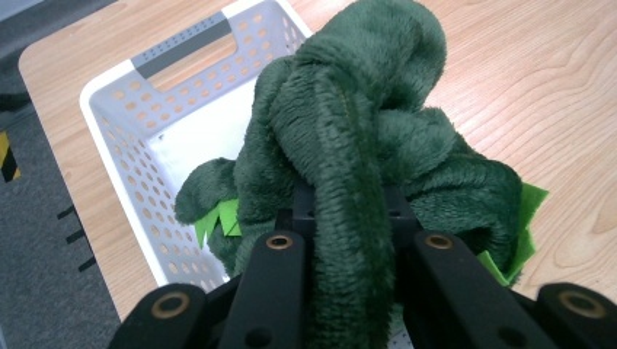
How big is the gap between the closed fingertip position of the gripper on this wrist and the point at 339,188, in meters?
0.037

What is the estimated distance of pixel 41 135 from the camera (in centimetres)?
99.2

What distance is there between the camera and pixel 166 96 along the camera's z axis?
0.272 m

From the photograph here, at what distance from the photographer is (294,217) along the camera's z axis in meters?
0.083

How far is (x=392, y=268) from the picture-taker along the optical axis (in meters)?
0.076

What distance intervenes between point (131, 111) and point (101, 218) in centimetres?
10.0

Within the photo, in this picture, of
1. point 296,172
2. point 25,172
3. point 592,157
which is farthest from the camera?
point 25,172

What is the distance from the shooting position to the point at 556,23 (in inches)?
12.29

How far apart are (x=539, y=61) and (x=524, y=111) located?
5.8 centimetres

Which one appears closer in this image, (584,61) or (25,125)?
(584,61)

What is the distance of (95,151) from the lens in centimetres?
29.9

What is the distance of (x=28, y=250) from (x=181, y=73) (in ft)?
3.148

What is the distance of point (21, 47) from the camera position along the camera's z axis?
43.17 inches

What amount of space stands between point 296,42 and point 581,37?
11.06 inches

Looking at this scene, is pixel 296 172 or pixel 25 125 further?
pixel 25 125

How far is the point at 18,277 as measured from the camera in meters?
0.870

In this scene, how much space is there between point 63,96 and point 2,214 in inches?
35.81

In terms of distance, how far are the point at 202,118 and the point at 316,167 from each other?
0.781 ft

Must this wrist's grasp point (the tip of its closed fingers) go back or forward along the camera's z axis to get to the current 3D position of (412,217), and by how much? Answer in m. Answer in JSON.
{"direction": "back", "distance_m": 0.030}

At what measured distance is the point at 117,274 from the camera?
0.261 meters

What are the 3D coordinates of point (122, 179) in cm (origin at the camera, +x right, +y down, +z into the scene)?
(-12.3, 0.3, 20.9)

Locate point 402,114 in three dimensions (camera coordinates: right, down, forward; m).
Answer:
(0.031, -0.020, 0.105)

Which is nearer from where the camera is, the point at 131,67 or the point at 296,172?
the point at 296,172

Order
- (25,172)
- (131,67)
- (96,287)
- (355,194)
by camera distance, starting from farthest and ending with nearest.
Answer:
(25,172) → (96,287) → (131,67) → (355,194)

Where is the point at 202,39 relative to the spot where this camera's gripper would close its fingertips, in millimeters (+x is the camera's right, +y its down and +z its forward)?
(-93, -114, 135)

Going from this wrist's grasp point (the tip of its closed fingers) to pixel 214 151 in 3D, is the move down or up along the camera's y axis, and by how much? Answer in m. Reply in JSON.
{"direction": "up", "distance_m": 0.028}

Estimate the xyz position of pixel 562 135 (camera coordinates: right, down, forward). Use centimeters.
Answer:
(22.3, -3.4, 27.5)
